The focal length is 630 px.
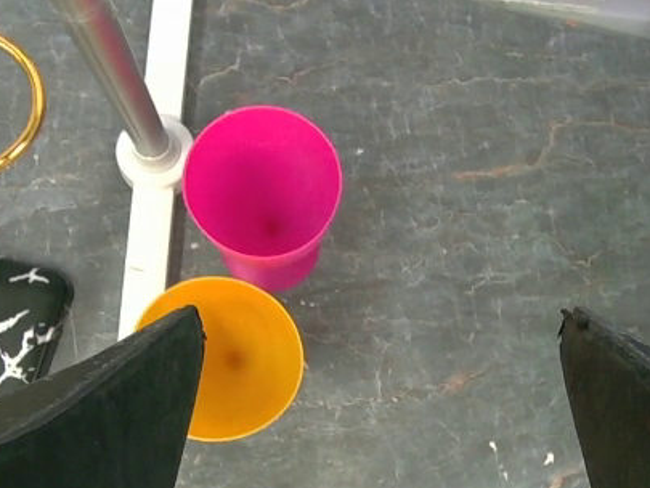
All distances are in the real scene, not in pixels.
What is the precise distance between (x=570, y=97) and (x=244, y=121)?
33.1cm

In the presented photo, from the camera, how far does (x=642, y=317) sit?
19.87 inches

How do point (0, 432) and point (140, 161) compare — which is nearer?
point (0, 432)

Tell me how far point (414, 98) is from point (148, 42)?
0.22m

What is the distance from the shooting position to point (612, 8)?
0.55 metres

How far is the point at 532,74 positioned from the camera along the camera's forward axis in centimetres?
54.2

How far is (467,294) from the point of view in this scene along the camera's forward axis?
0.50 metres

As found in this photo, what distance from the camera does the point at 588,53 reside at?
55.1cm

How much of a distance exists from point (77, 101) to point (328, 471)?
34.4 centimetres

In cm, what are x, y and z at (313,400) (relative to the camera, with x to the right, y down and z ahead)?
(-0.8, 11.8, 47.5)

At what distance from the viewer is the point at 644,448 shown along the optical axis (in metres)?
0.10

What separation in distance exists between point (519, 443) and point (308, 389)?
0.561 feet

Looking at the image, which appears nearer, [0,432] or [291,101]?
[0,432]

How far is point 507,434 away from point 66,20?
405 mm

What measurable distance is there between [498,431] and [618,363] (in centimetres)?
39.9

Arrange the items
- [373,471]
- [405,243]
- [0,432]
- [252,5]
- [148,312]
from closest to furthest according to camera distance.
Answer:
[0,432] → [148,312] → [373,471] → [405,243] → [252,5]

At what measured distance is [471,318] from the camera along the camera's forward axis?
0.49 m

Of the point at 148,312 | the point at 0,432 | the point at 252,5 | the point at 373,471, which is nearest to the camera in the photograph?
the point at 0,432

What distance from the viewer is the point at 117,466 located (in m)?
0.11

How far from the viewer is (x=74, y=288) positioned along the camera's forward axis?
1.577ft

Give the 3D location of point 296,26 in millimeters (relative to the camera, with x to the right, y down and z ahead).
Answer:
(-23, -183, 535)

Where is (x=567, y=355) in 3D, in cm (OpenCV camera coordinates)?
(5.6, 2.6, 14.0)

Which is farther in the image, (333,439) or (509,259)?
(509,259)
